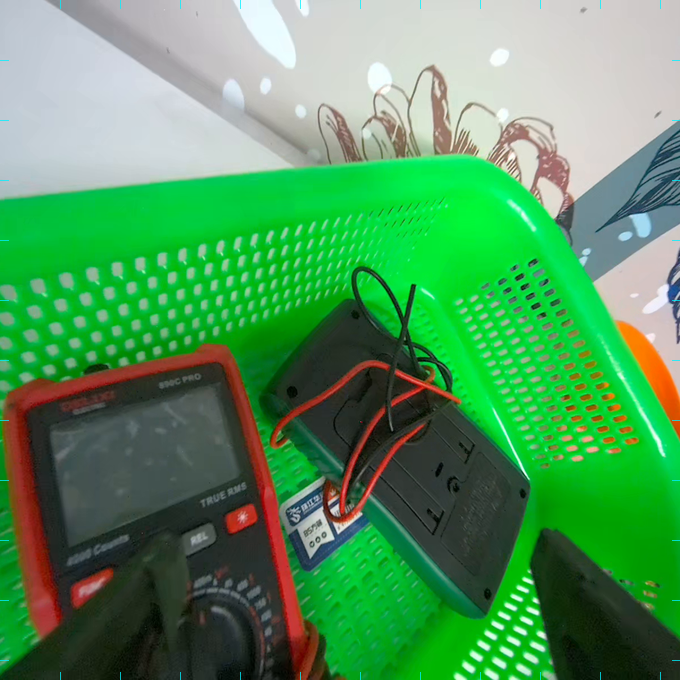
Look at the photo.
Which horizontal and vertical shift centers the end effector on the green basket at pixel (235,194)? Left: 0.047 m; up: 0.066 m.
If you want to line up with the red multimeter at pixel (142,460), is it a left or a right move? Left.
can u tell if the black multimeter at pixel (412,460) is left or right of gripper Right.
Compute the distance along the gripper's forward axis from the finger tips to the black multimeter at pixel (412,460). 0.095 m.
